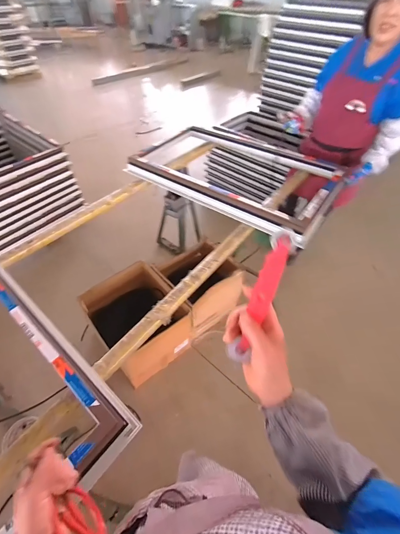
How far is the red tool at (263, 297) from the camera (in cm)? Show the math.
Edge pixels: (289, 233), (234, 360)
Physical size across the line of sight ≈ 19.3 cm
Apparent size = √((289 - 234)² + (360 - 233)²) = 138 px
Focal length ≈ 250 px
Depth = focal length · physical size / apparent size = 250 · 19.3 / 138 = 35.0 cm
